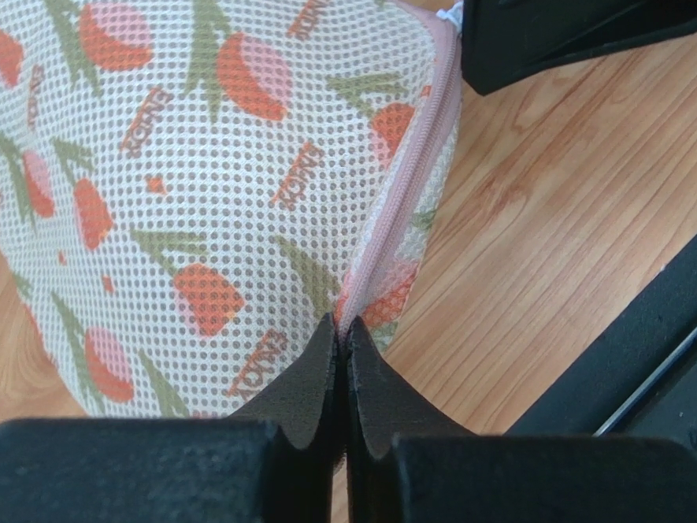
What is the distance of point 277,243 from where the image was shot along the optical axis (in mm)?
146

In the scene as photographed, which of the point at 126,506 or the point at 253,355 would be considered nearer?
the point at 126,506

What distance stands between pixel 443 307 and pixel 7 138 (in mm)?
171

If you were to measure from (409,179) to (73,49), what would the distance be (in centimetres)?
11.8

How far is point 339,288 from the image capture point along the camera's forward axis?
147mm

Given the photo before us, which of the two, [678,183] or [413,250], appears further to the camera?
[678,183]

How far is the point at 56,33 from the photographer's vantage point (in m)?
0.167

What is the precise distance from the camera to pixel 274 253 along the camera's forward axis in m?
0.146

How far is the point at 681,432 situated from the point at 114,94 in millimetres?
218

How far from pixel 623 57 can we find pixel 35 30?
0.212 metres

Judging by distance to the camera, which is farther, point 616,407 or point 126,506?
point 616,407

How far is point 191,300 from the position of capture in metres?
0.146

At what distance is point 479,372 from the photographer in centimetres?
19.3

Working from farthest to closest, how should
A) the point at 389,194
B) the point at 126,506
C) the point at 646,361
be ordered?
the point at 646,361 → the point at 389,194 → the point at 126,506

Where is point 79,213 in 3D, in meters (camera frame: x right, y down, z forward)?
(-0.085, -0.015, 0.160)

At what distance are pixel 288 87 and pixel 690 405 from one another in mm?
172

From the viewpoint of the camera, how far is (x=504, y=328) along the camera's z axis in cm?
19.3

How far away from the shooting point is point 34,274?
0.181m

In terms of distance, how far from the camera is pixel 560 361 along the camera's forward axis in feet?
0.615

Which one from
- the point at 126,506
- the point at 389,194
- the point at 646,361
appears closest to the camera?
the point at 126,506

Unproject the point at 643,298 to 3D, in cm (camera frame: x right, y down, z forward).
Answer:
(10.7, 1.4, 18.5)

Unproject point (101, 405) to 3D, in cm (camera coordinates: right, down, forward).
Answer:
(-8.1, 4.7, 16.5)
